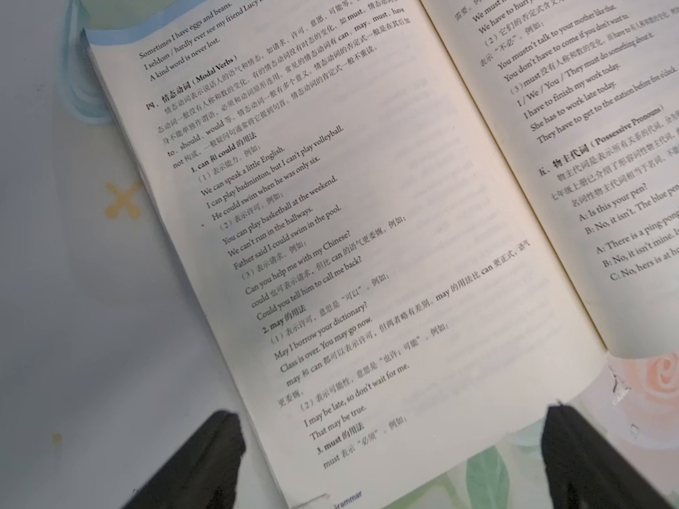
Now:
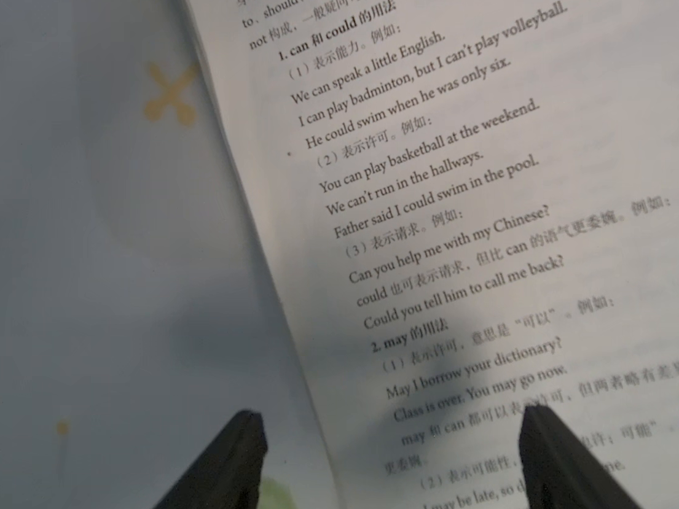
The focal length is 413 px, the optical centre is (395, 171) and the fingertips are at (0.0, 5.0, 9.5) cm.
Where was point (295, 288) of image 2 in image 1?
[214, 304]
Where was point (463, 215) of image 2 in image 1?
[306, 243]
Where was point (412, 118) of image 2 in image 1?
[272, 195]
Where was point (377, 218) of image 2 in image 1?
[258, 254]
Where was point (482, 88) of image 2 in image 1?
[307, 173]
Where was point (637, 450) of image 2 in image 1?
[413, 355]
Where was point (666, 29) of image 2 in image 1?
[391, 133]
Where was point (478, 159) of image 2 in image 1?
[310, 211]
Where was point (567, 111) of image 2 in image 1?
[351, 180]
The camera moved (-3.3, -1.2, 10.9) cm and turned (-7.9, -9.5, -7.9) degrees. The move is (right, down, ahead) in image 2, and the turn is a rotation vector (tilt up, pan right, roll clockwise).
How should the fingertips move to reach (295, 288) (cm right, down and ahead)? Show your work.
In image 1: (214, 304)
Lens distortion: small, but non-square pixels can throw off triangulation
Depth by eye ≈ 13.0 cm
Right of the camera ≈ -3.1 cm
Down from the camera ≈ 3.5 cm
Offset = (right, down, depth) − fingertips = (-3.1, 3.5, 13.0) − (0.0, 5.0, 9.5) = (-3.1, -1.5, 3.5) cm
Would closing now pinch that exact spot? no
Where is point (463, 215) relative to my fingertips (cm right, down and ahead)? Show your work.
In image 1: (306, 243)
Lens distortion: small
Corrected for the turn = (306, 243) rotated by (7.9, 9.5, 7.9) degrees = (372, 177)
Shift in x = 372 − 463 = -91 px
Pixels from centre = 372 − 395 = -23 px
Depth = (focal length × move right − pixels from centre × move ahead) / shift = (413 × (-3.3) − (-23) × 10.9) / (-91) = (-1362.9 − (-250.7)) / (-91) = -1112.2 / (-91) = 12.2 cm
Right of the camera = (x − centre x) × depth / focal length = (463 − 395) × 12.2 / 413 = 2.0 cm
Down from the camera = (y − centre y) × depth / focal length = (215 − 171) × 12.2 / 413 = 1.3 cm
Offset = (right, down, depth) − fingertips = (2.0, 1.3, 12.2) − (0.0, 5.0, 9.5) = (2.0, -3.7, 2.7) cm
Would closing now pinch that exact spot? no
